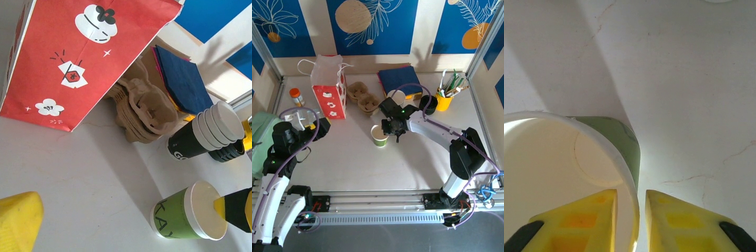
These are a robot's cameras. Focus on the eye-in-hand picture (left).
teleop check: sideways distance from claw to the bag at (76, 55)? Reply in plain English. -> Close to 7.1 cm to the left.
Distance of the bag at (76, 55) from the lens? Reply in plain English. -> Its depth is about 22.6 cm.
